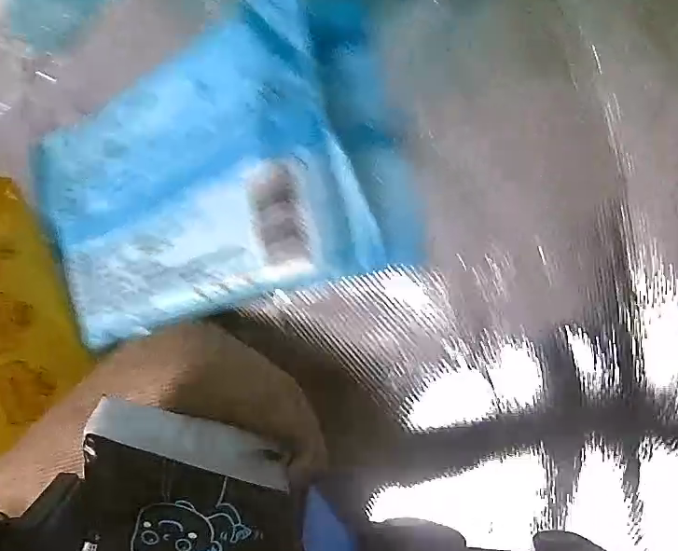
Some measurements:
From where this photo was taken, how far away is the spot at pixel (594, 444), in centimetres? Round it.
approximately 14 centimetres
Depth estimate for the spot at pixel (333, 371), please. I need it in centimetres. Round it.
approximately 18 centimetres
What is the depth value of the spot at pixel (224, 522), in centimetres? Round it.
approximately 13 centimetres
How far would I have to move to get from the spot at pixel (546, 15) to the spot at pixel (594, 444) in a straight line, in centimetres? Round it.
approximately 9 centimetres
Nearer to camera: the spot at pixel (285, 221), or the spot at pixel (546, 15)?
the spot at pixel (546, 15)
